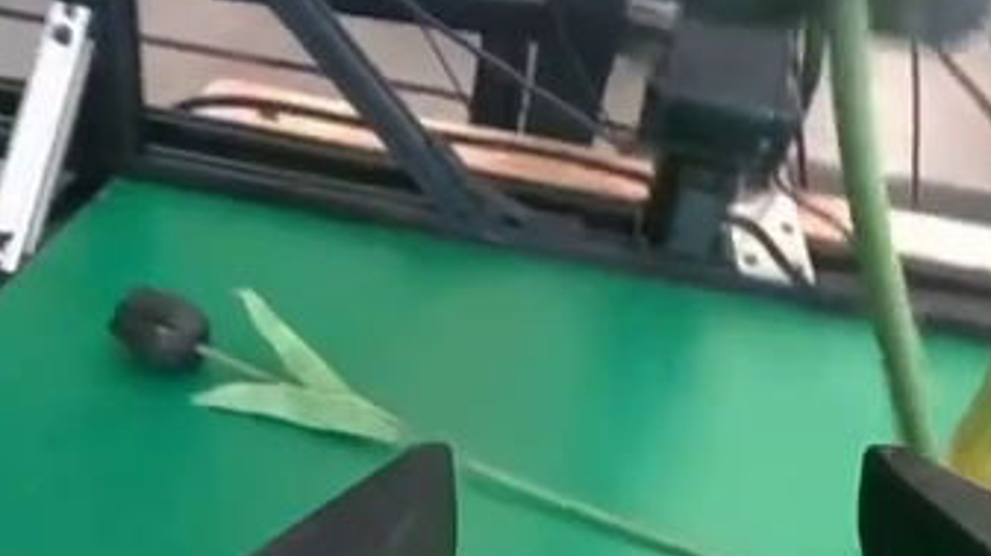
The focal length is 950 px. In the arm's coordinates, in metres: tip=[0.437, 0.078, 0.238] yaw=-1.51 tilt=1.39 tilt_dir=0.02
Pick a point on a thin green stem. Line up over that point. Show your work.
Thin green stem: at (845, 1)
Where the gripper would land: below the image
Error right in the image: about 0.022 m
Error up in the image: about 0.059 m
Image right, in the arm's axes = (cos(yaw), sin(yaw)) = (cos(-1.51), sin(-1.51)) = (0.061, -0.998)
Image up, in the arm's axes = (-sin(yaw), cos(yaw)) = (0.998, 0.061)
Move = error right * image right + error up * image up = 0.022 * (0.061, -0.998) + 0.059 * (0.998, 0.061) = (0.060, -0.018) m
Goal = tip + move = (0.437, 0.078) + (0.060, -0.018) = (0.497, 0.060) m
Length of the move = sqrt(0.060^2 + (-0.018)^2) = 0.063 m
Already lined up (within 0.02 m)? 0.063 >= 0.02, so no
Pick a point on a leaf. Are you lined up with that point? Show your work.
Leaf: at (304, 363)
Where the gripper would land: below the image
Error right in the image: about -0.107 m
Error up in the image: about 0.295 m
Image right, in the arm's axes = (cos(yaw), sin(yaw)) = (cos(-1.51), sin(-1.51)) = (0.061, -0.998)
Image up, in the arm's axes = (-sin(yaw), cos(yaw)) = (0.998, 0.061)
Move = error right * image right + error up * image up = -0.107 * (0.061, -0.998) + 0.295 * (0.998, 0.061) = (0.288, 0.125) m
Goal = tip + move = (0.437, 0.078) + (0.288, 0.125) = (0.725, 0.203) m
Length of the move = sqrt(0.288^2 + 0.125^2) = 0.314 m
Lined up (within 0.02 m)? 0.314 >= 0.02, so no
